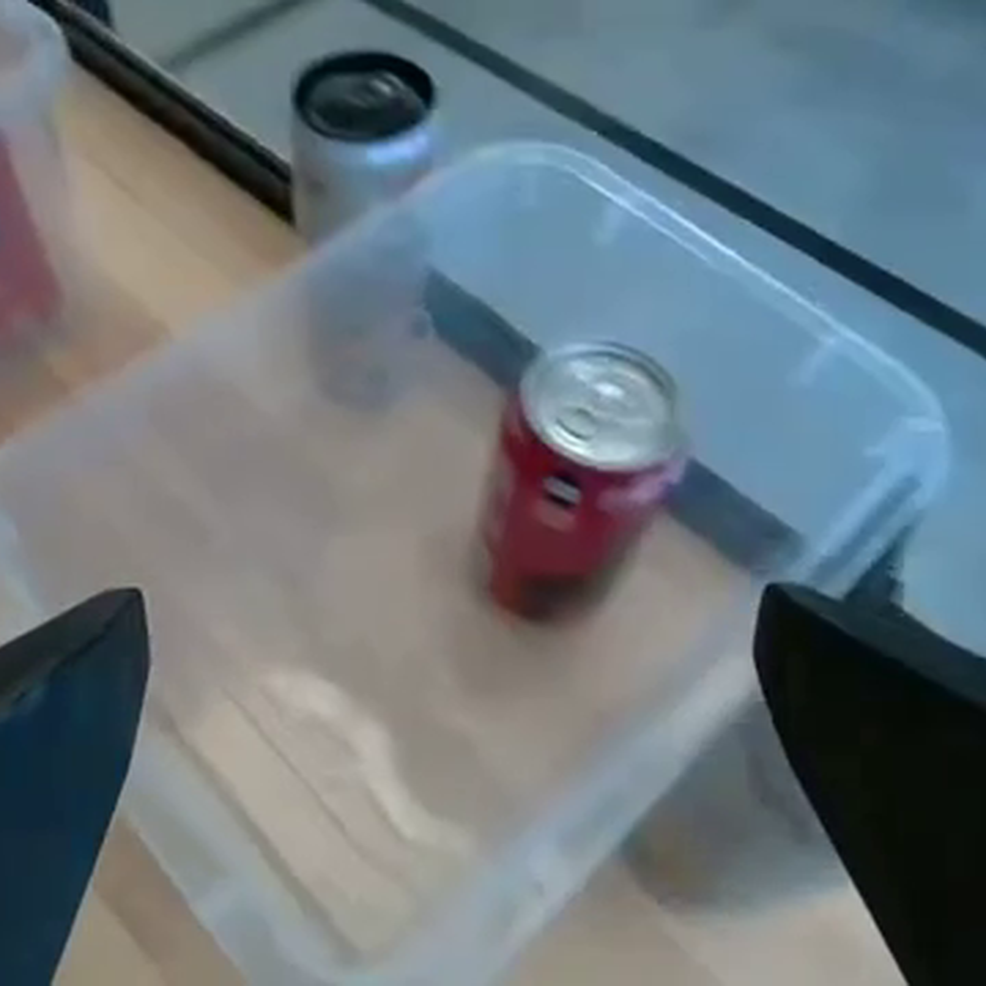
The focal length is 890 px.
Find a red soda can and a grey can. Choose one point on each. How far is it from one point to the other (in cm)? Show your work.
Red soda can: at (592, 450), depth ≈ 29.2 cm
Grey can: at (362, 91), depth ≈ 33.8 cm
Offset in the image plane ≈ 16.0 cm
Depth offset = 33.8 - 29.2 = 4.6 cm
Total distance = sqrt(offset in the image plane^2 + depth offset^2) = sqrt(16.0^2 + 4.6^2) = 16.6 cm
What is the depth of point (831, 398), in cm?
29.6
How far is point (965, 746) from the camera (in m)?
0.075
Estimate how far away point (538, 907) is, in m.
0.209
